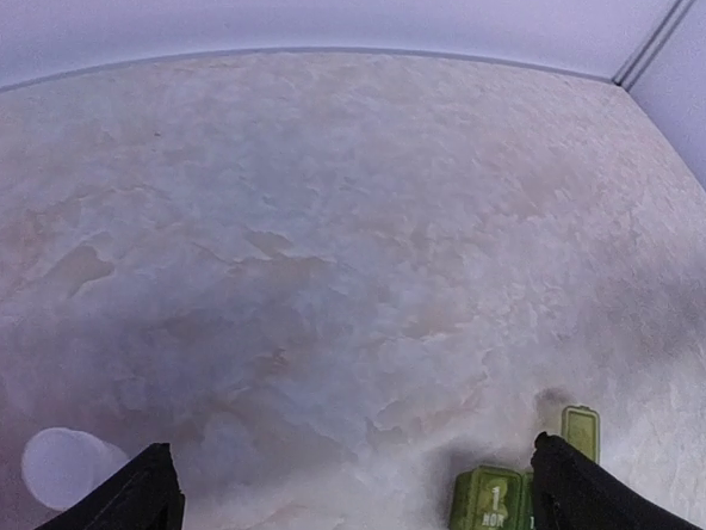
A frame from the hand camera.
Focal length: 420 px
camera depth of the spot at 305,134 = 11.7 in.
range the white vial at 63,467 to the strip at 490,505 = 7.1 in.
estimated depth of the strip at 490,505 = 6.7 in.
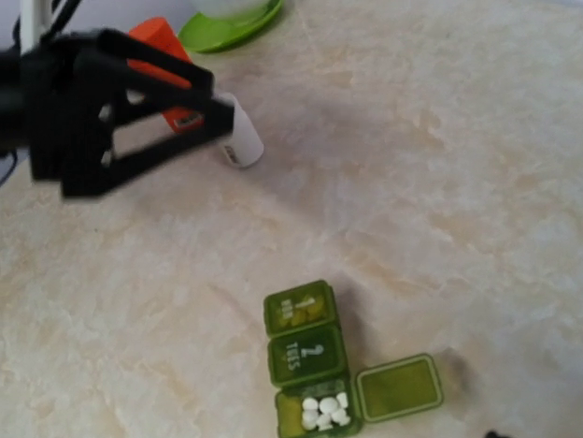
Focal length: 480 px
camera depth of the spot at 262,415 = 10.2 in.
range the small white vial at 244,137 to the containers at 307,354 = 7.8 in.
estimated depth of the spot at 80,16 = 23.6 in.
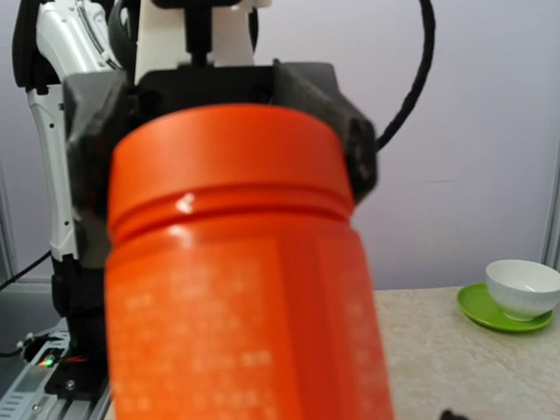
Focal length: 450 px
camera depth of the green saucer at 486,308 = 25.9 in.
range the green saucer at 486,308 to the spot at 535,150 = 12.2 in.
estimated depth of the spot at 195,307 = 2.4 in.
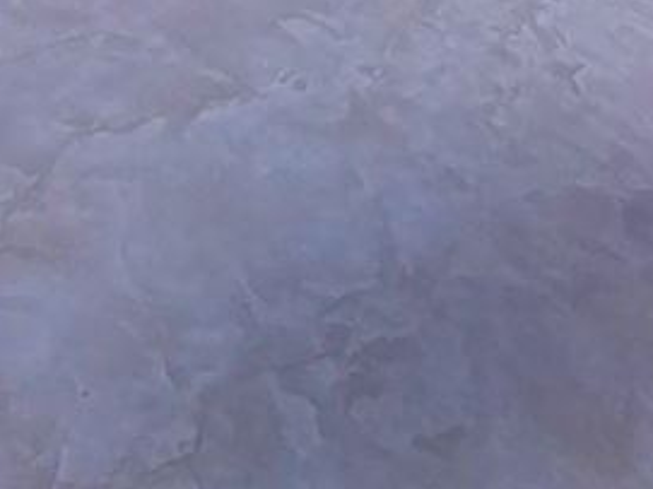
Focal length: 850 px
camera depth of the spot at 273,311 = 6.7 in.
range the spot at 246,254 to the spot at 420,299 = 1.5 in.
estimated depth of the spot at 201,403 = 5.9 in.
